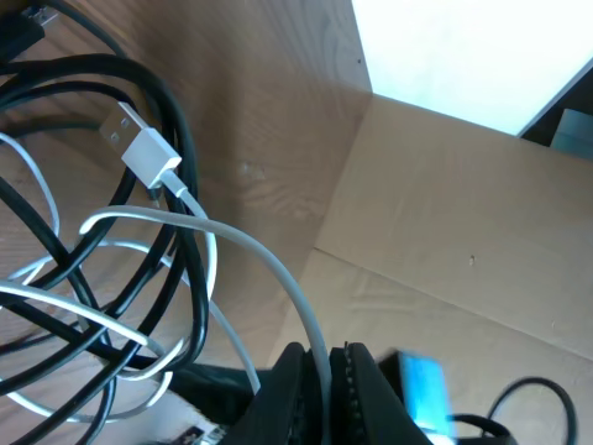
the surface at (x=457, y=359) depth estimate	0.89 m.
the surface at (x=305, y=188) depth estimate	0.77 m.
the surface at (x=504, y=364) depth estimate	0.86 m.
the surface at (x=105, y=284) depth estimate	0.34 m.
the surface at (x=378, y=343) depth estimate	0.95 m.
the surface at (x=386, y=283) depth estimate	0.95 m.
